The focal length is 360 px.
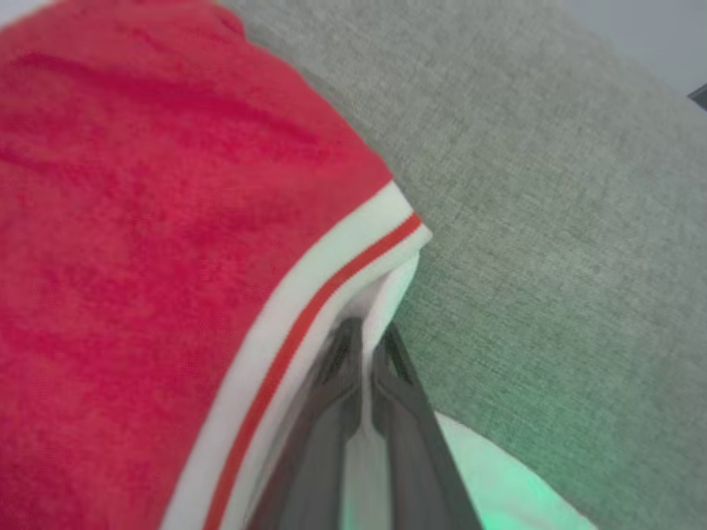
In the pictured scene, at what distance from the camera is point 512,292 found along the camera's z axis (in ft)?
0.36

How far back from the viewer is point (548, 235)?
0.11 meters

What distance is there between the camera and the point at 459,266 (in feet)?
0.36

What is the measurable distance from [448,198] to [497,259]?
2.4 cm

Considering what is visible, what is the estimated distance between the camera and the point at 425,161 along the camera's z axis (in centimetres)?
11.1

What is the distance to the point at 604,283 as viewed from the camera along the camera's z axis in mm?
112

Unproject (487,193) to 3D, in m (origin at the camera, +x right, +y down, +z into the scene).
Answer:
(0.042, -0.022, 0.112)

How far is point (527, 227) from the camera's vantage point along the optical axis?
112mm

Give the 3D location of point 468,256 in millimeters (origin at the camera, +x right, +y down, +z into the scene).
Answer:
(35, -3, 109)

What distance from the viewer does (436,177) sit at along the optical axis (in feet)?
0.36

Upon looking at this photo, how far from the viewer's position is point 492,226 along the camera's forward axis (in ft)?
0.36

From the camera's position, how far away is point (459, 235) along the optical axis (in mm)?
110

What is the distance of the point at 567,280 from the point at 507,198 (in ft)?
0.10

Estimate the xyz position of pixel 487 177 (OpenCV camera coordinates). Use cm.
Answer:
(4.2, -2.7, 11.2)

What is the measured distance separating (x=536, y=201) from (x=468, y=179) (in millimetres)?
23
